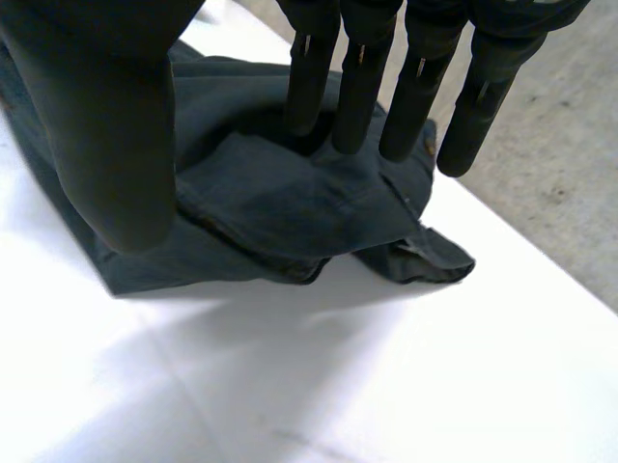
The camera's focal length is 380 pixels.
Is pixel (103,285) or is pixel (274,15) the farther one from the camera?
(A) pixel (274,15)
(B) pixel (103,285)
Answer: A
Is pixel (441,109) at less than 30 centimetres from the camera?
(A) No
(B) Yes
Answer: A
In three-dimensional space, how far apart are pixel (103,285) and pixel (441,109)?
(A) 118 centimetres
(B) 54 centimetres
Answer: B
